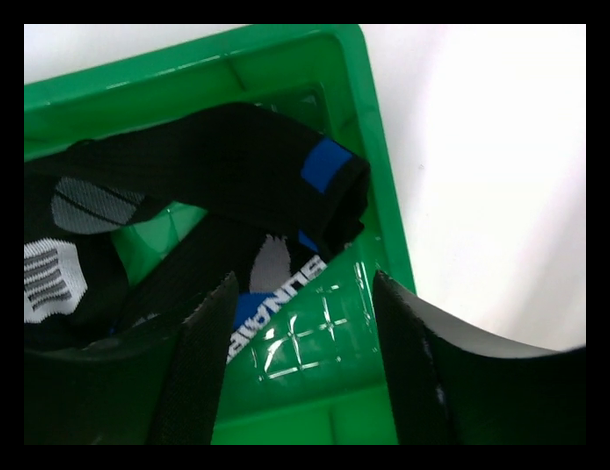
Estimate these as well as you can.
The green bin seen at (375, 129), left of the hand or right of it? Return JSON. {"estimate": "right"}
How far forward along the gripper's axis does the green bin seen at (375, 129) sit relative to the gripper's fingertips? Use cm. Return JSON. {"estimate_cm": 6.6}
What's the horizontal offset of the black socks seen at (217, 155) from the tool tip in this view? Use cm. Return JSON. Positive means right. {"right_cm": -4.7}
